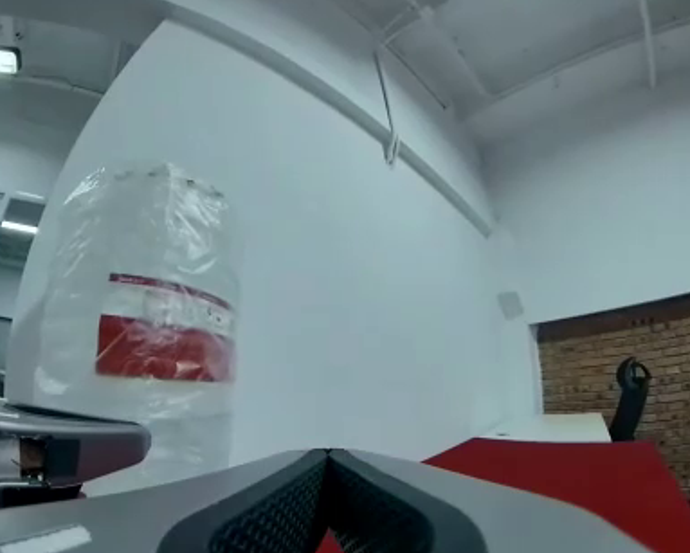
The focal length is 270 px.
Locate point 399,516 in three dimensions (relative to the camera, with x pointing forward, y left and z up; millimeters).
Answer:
(63, -17, -71)

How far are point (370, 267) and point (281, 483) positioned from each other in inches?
32.33

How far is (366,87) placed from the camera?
113.3cm

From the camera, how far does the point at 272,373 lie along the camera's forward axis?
562 millimetres

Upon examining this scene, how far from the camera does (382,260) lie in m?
0.94

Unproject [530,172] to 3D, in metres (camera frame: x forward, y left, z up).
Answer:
(1.882, -1.452, 0.848)

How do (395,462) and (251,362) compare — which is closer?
(395,462)

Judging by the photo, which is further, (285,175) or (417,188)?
(417,188)

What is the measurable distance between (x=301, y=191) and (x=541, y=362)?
1.98 m

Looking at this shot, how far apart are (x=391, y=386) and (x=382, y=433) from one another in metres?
0.15

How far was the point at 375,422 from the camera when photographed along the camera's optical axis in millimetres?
728

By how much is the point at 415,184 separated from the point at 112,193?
1.25m

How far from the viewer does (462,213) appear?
1638 millimetres

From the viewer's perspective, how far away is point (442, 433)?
3.107ft

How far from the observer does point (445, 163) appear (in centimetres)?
152.9

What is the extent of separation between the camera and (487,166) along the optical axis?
7.119 ft

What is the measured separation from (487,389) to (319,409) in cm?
114.2

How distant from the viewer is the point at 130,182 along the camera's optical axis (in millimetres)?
242

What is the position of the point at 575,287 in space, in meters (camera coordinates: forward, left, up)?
(1.513, -1.531, -0.034)

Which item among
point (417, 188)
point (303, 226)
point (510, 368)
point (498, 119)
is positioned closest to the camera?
point (303, 226)

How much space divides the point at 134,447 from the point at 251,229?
559 millimetres

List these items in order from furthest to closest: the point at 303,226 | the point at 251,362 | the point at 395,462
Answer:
1. the point at 303,226
2. the point at 251,362
3. the point at 395,462

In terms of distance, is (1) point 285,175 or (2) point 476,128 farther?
(2) point 476,128
